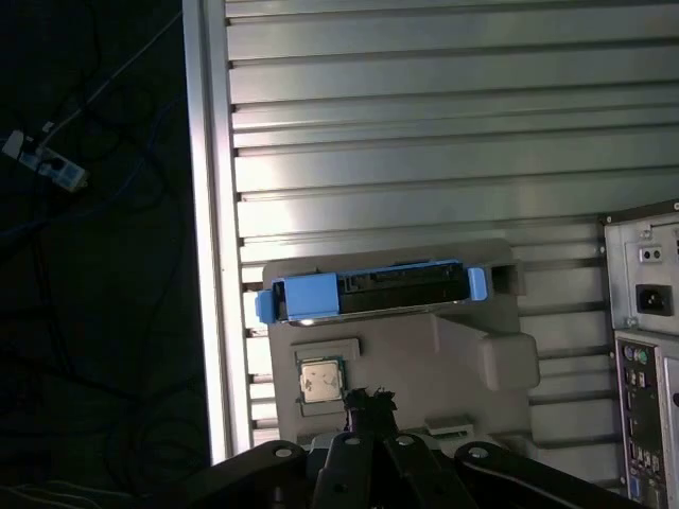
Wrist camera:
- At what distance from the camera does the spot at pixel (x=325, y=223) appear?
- 36.9cm.
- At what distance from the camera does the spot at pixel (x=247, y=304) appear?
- 36.4cm.
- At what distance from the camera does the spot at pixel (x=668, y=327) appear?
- 32.1cm.
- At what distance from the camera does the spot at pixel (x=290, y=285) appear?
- 20.7cm.
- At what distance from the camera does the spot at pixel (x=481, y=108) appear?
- 37.6cm.
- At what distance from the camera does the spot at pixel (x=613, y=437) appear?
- 36.9cm.
